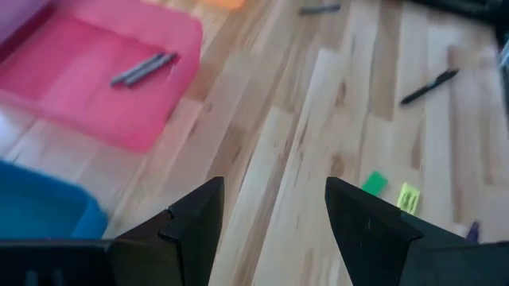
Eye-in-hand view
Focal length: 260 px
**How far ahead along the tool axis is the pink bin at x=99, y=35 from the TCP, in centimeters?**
about 32.1 centimeters

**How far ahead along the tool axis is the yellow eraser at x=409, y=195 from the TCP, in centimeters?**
about 19.0 centimeters

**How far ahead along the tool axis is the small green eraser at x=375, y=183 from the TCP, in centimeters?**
about 19.7 centimeters

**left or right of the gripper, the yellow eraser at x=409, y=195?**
right

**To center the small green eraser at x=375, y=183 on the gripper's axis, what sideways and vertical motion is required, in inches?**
5.6 inches to the right, 4.1 inches down

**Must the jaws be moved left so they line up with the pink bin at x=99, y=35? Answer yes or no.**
yes

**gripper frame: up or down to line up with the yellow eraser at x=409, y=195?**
down

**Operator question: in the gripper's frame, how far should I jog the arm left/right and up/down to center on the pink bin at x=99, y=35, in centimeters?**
24.8 centimeters to the left, 8.0 centimeters up

